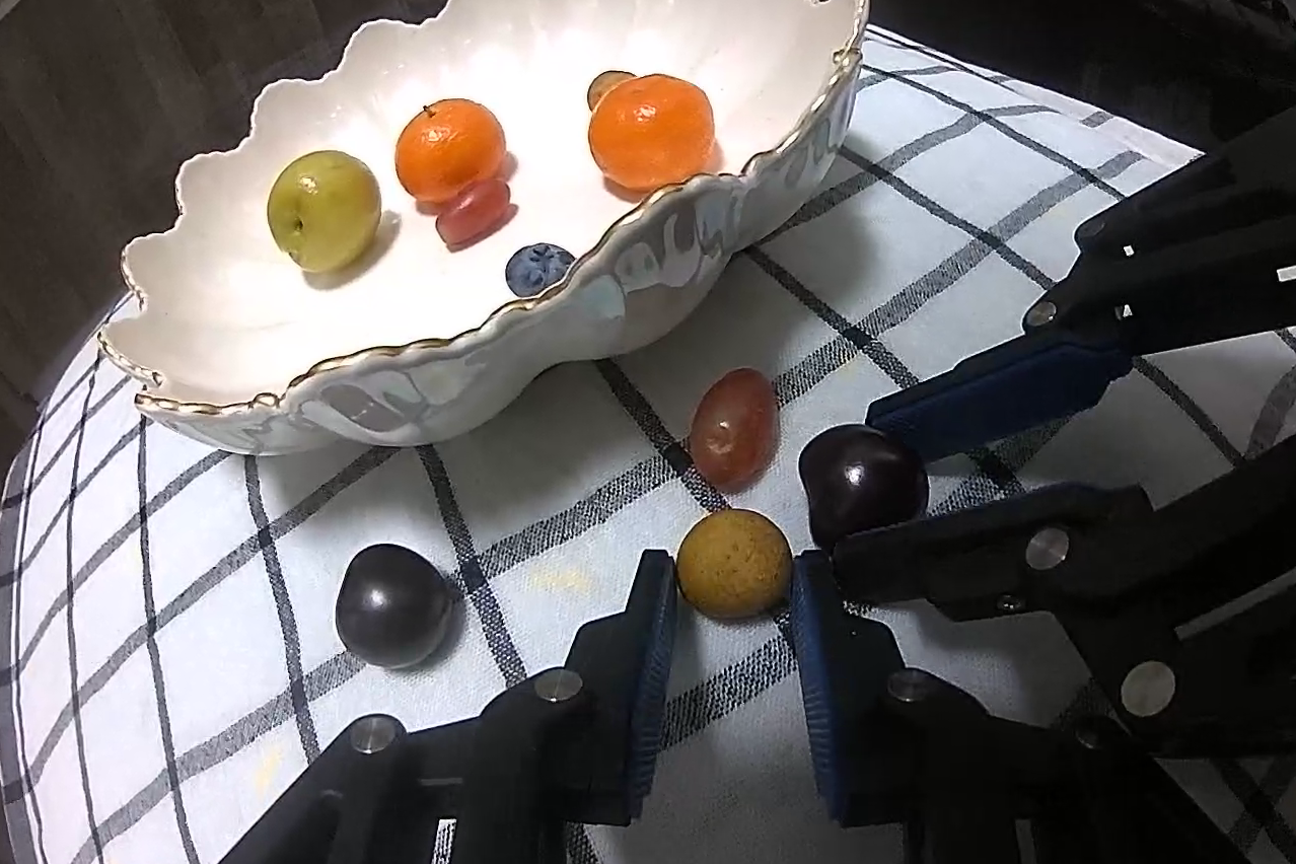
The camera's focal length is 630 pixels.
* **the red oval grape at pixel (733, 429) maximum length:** 3 cm
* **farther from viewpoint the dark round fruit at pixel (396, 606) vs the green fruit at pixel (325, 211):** the green fruit
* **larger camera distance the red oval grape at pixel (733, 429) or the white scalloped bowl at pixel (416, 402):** the red oval grape
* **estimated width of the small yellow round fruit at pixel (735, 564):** 2 cm
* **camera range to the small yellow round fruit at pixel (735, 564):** 12 cm
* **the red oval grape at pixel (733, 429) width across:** 2 cm
